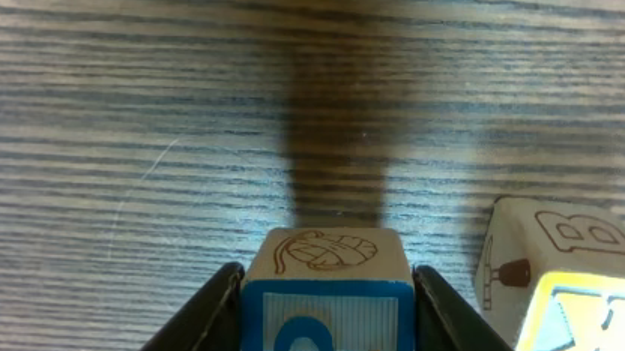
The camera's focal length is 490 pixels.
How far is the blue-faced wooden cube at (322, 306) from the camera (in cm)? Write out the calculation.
Physical size: about 2.8 cm
Edge pixels: (242, 306), (412, 306)
Size in the image = 412 - 242 = 170 px
Distance = focal length * physical size / size in the image = 490 * 2.8 / 170 = 8.1 cm
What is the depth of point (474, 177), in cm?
12.0
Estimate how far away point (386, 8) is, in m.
0.11
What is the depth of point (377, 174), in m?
0.12
